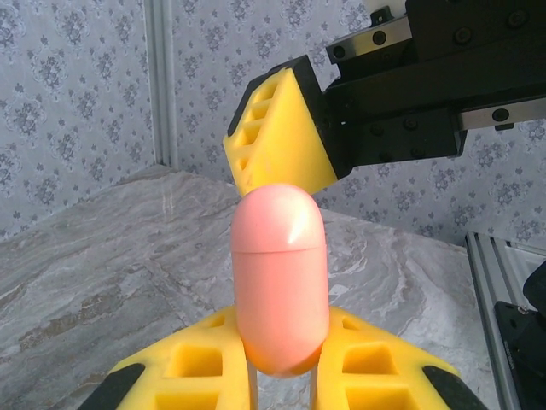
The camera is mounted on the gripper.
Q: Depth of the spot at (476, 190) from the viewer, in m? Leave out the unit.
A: 0.650
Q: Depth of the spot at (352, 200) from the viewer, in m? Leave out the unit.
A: 0.750
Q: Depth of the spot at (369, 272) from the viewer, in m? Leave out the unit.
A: 0.540
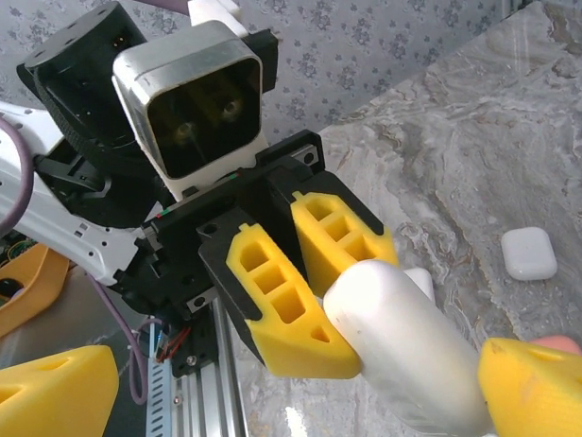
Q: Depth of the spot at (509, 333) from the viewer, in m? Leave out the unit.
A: 0.353
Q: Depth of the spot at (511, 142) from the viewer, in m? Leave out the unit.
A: 0.490
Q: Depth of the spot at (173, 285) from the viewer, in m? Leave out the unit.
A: 0.169
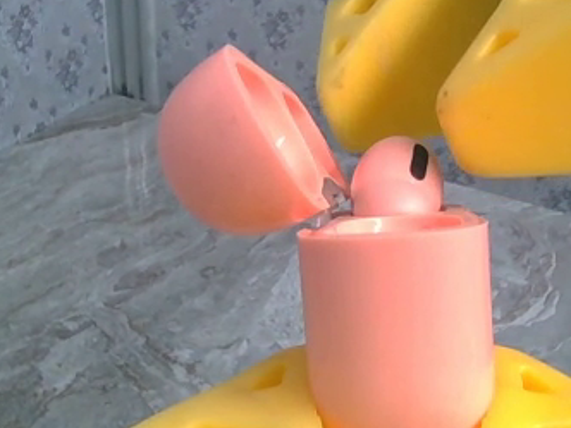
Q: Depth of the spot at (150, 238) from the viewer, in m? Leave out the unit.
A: 0.587
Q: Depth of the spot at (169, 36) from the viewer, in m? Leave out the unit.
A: 0.828
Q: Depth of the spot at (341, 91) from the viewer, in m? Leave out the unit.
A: 0.127
